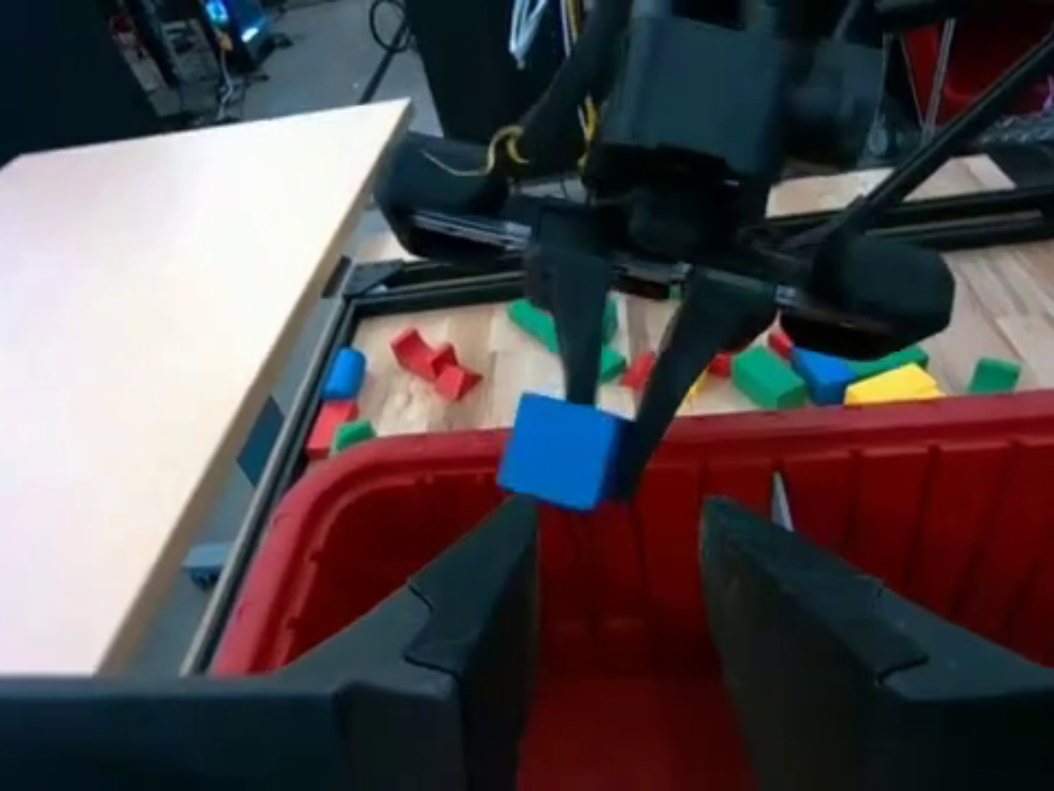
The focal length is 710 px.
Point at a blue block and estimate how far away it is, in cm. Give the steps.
Location: (561, 449)
Edge pixels: (511, 440), (613, 466)
Size in the image = √((613 − 511)² + (466 − 440)²) = 105 px
True size ≈ 3.3 cm
Distance from the camera = focal length × true size ÷ size in the image = 710 × 3.3 ÷ 105 = 22.3 cm
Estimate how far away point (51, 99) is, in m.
2.665
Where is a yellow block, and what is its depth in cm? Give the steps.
Location: (892, 381)
Edge pixels: (847, 388), (935, 380)
Size in the image = √((935 − 847)² + (388 − 380)²) = 88 px
True size ≈ 6.5 cm
Distance from the camera = focal length × true size ÷ size in the image = 710 × 6.5 ÷ 88 = 52.4 cm
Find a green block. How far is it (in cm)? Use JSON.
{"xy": [995, 372], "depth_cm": 54.3}
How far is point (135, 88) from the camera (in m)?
2.741
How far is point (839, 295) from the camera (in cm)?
24.2
